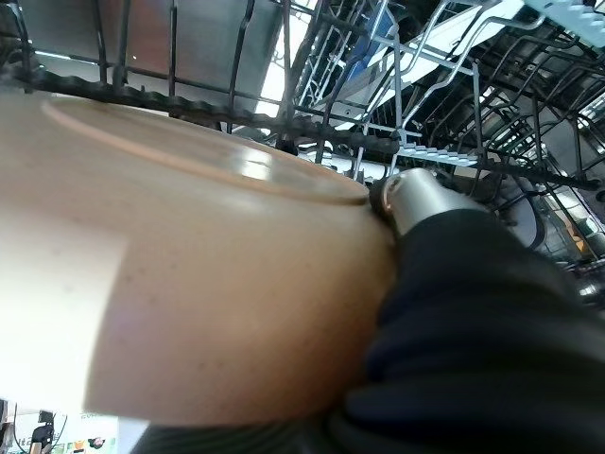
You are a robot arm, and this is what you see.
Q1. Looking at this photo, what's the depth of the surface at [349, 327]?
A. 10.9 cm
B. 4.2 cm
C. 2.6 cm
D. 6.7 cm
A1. D.

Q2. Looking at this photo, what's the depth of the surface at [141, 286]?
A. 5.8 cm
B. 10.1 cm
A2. A.

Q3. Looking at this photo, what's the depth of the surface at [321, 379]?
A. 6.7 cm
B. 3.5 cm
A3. A.

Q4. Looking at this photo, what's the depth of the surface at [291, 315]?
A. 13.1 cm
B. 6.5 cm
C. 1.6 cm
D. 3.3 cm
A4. B.

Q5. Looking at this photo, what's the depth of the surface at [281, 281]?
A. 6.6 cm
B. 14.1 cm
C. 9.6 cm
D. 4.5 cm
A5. A.

